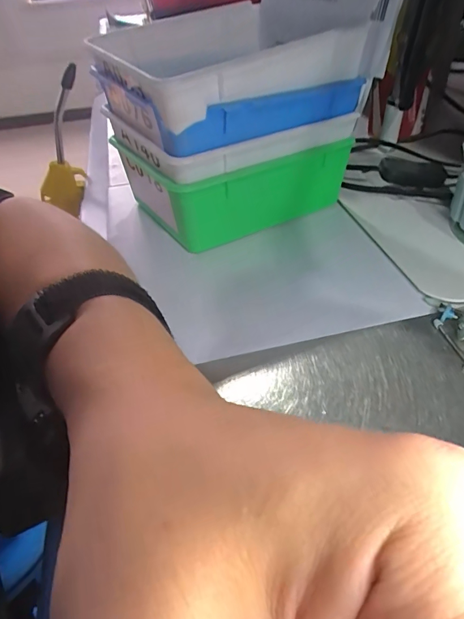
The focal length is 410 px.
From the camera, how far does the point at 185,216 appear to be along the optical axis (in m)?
0.302

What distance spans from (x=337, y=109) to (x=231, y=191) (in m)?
0.105

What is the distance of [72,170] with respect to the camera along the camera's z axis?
48.4 centimetres

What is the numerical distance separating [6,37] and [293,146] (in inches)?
8.92

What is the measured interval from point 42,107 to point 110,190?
12.4 cm

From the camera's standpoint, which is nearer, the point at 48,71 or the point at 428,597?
the point at 428,597

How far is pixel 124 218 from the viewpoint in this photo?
0.383 meters

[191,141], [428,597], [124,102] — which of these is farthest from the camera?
[124,102]

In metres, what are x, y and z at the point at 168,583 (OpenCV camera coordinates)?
(-0.010, 0.042, 0.062)

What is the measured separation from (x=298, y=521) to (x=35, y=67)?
411 millimetres

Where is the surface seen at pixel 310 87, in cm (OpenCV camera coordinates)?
(5.5, -15.6, 28.7)

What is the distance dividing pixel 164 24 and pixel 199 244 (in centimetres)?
19.1

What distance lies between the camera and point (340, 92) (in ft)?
1.006

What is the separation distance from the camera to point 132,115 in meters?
0.304

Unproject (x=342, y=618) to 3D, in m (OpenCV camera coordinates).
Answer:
(0.016, 0.046, 0.061)

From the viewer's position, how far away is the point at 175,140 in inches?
10.31

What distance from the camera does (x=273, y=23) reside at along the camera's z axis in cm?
36.4

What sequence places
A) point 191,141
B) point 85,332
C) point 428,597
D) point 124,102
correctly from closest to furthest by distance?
1. point 428,597
2. point 85,332
3. point 191,141
4. point 124,102

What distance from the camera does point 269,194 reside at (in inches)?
12.96

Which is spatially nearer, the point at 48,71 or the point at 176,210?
the point at 176,210

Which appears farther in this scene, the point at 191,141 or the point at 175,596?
the point at 191,141

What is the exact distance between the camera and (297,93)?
28.3cm

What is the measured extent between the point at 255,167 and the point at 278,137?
0.086 ft
